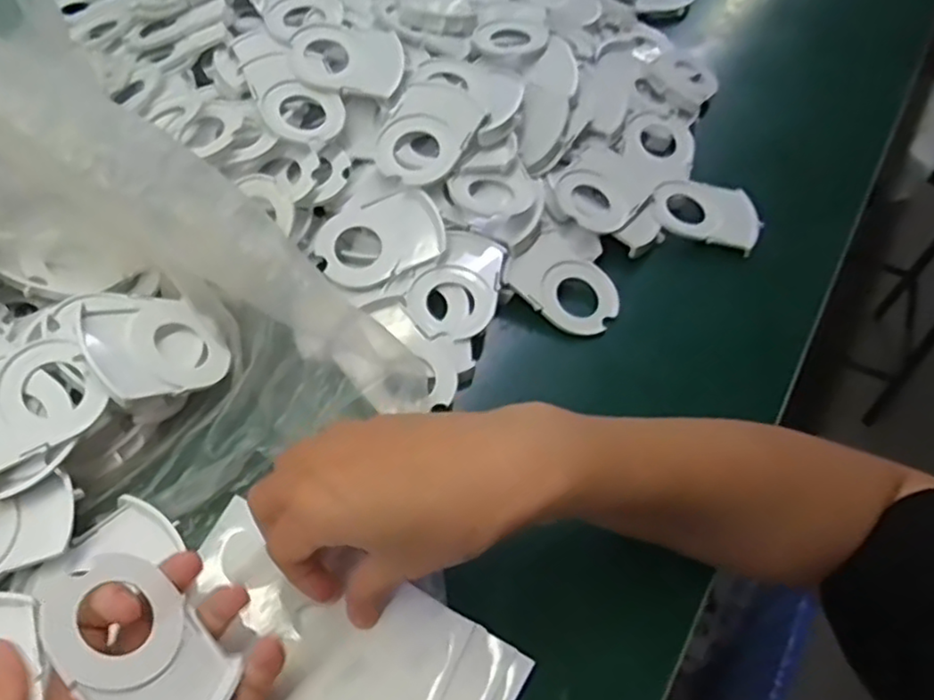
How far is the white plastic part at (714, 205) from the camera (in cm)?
48.5
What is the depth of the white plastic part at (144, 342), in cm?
35.0
